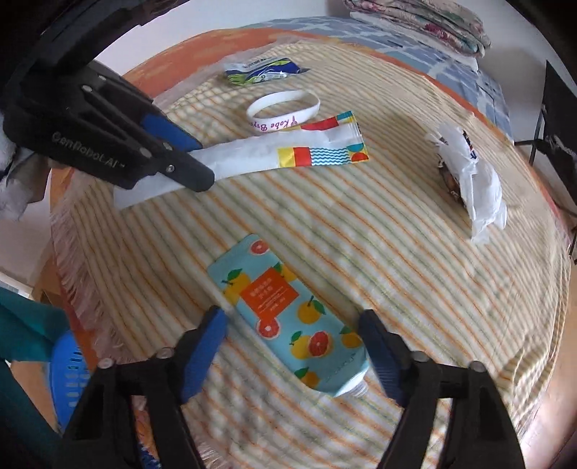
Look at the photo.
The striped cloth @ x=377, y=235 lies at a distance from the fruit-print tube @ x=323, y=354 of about 0.079 m.
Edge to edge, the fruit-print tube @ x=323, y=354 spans 0.037 m.
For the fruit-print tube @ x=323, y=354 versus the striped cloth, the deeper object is the striped cloth.
